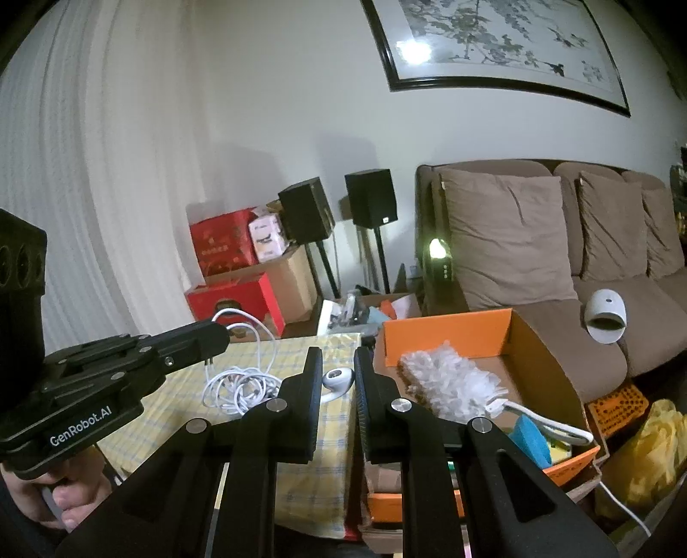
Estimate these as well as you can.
The point at (322, 92) appears at a camera distance of 981 millimeters.
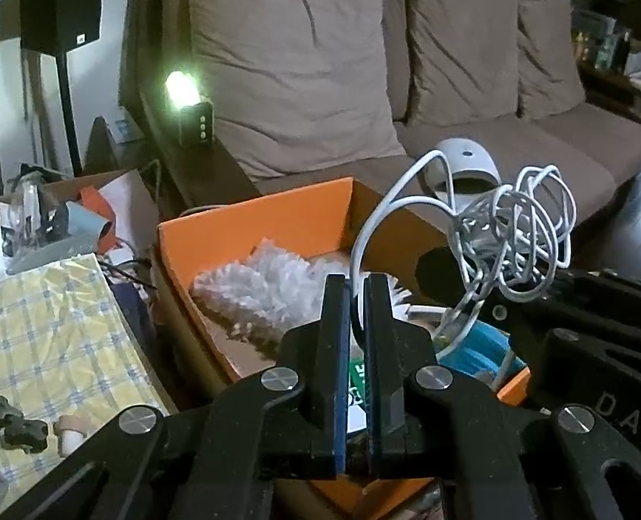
The point at (180, 44) appears at a camera distance of 915 millimeters.
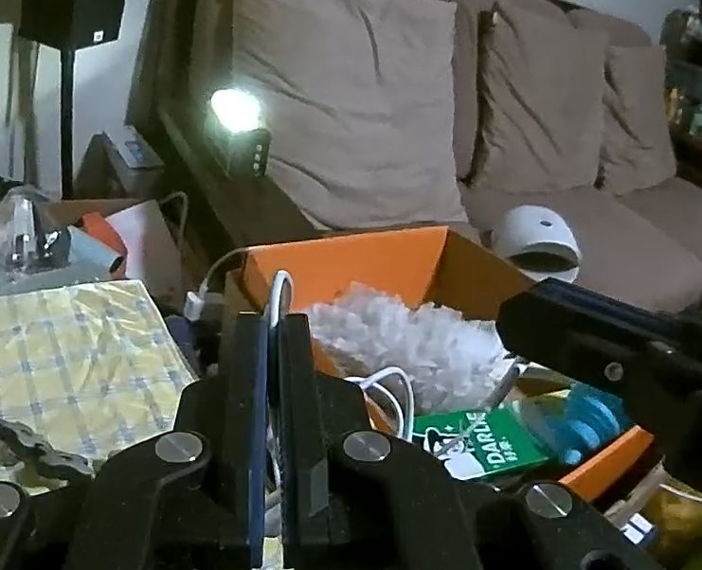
The point at (600, 441) appears at a camera distance of 375 millimeters.
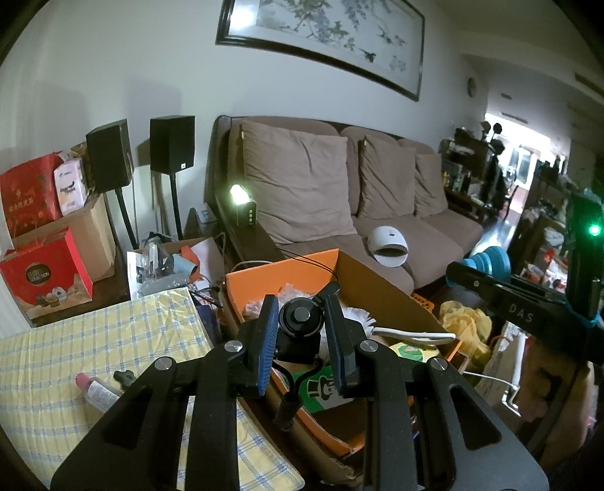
The point at (413, 62) appears at a camera distance of 1347 millimeters.
